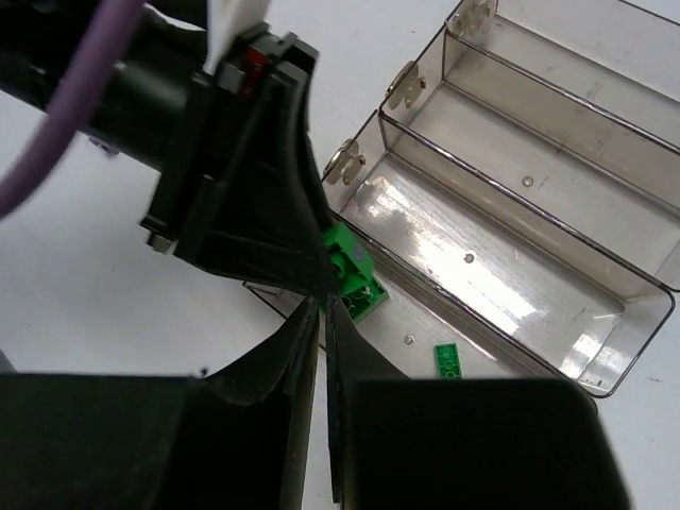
To center on the green lego located at (362, 284), the arm must translate right.
The picture puts the green lego located at (362, 284) at a depth of 225 millimetres.
